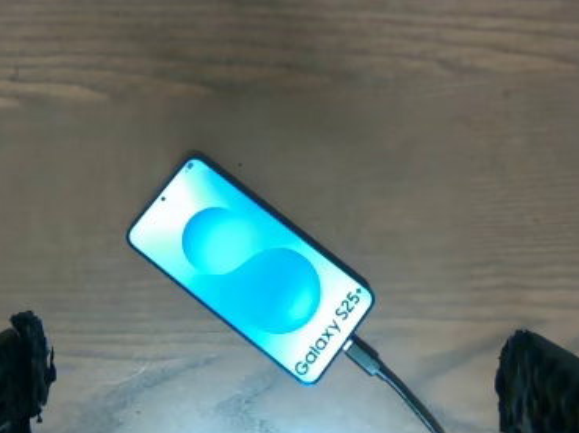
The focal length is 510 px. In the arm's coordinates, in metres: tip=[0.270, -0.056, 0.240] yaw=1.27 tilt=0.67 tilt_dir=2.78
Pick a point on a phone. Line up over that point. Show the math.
Phone: pixel (240, 258)
Where the gripper would land: (251, 312)
Gap right in the image ≈ -0.008 m
Gap up in the image ≈ 0.034 m
Image right, in the arm's axes = (cos(yaw), sin(yaw)) = (cos(1.27), sin(1.27)) = (0.296, 0.955)
Image up, in the arm's axes = (-sin(yaw), cos(yaw)) = (-0.955, 0.296)
Move = gap right × image right + gap up × image up = -0.008 × (0.296, 0.955) + 0.034 × (-0.955, 0.296) = (-0.035, 0.002) m
New position = tip + move = (0.270, -0.056) + (-0.035, 0.002) = (0.235, -0.054) m
Length of the move = √((-0.035)² + 0.002²) = 0.035 m
Already lined up (within 0.02 m)? 0.035 ≥ 0.02, so no
